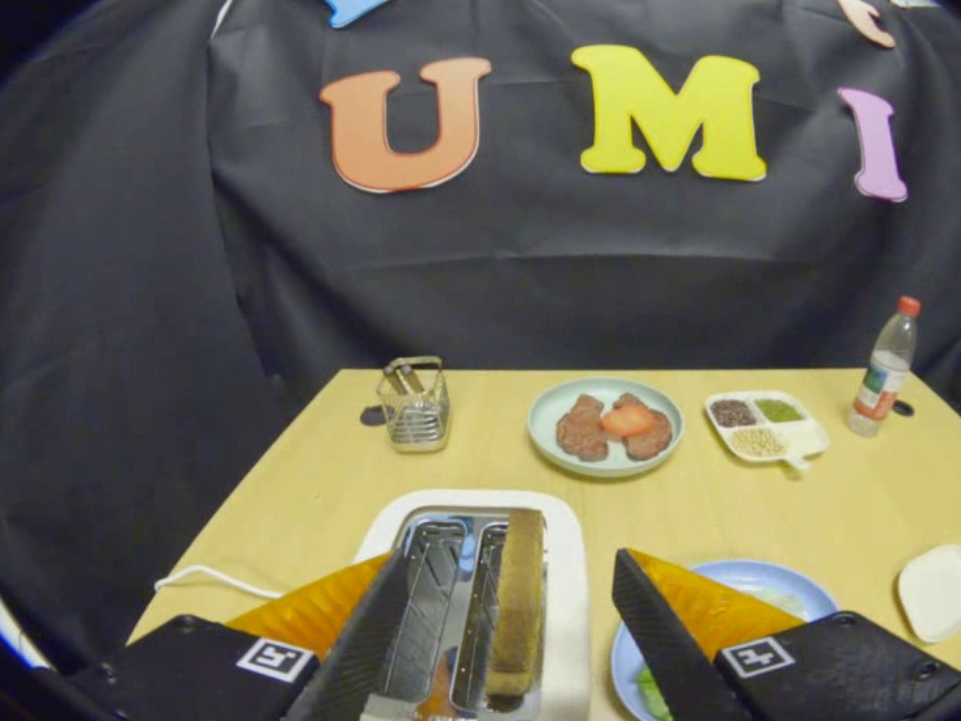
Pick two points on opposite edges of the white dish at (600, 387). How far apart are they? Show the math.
Real size ≈ 20.4 cm
Edges: (528, 427), (682, 427)
Size in the image = 682 - 528 = 154 px
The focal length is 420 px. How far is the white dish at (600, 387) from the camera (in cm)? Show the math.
Distance from the camera = focal length * real size / size in the image = 420 * 20.4 / 154 = 55.6 cm
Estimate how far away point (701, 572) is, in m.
0.308
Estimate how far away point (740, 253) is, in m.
0.703
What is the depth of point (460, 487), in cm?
46.5
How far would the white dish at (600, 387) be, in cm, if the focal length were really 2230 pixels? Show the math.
Distance from the camera = focal length * real size / size in the image = 2230 * 20.4 / 154 = 295.4 cm
